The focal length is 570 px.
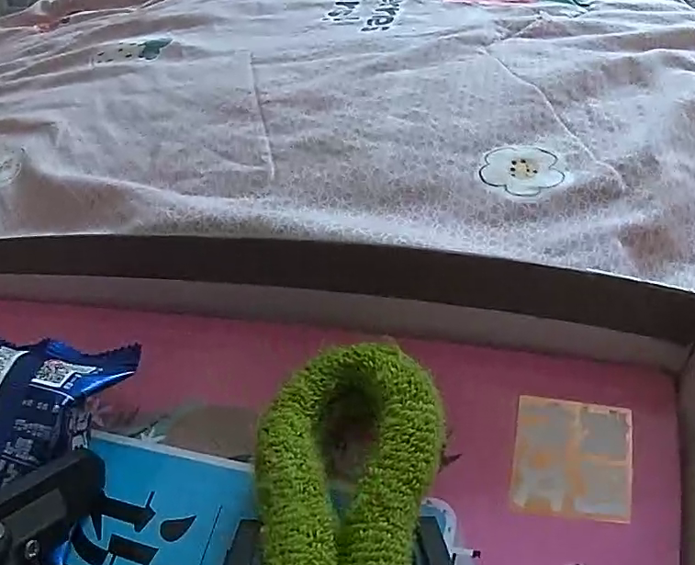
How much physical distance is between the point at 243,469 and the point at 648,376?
0.11m

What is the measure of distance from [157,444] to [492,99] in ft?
0.65

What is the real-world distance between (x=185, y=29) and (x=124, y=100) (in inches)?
4.43

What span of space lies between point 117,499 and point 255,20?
0.34m

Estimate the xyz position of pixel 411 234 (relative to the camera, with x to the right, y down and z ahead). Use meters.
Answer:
(0.021, -0.016, 0.190)

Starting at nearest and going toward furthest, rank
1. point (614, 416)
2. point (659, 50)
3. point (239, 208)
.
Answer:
point (614, 416), point (239, 208), point (659, 50)

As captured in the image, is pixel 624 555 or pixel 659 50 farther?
pixel 659 50

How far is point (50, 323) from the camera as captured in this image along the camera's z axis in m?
0.19

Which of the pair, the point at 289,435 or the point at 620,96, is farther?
the point at 620,96

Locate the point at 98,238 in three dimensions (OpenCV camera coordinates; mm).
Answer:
(-84, -18, 180)

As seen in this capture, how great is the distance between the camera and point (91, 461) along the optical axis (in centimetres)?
13.4

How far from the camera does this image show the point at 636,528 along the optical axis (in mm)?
113

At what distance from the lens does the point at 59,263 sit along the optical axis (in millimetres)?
188

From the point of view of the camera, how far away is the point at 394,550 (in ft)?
0.31

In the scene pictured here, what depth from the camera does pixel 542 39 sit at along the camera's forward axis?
294 millimetres

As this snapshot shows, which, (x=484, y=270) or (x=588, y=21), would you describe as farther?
(x=588, y=21)

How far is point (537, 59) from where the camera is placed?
0.27 metres

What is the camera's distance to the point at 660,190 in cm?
18.6

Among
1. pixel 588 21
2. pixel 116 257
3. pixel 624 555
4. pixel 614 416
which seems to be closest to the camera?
pixel 624 555

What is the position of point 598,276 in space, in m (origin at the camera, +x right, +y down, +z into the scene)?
(0.065, -0.004, 0.137)

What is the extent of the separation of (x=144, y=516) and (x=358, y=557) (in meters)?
0.07

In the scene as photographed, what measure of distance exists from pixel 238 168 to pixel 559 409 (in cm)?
15.8

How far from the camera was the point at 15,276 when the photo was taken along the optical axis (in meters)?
0.20
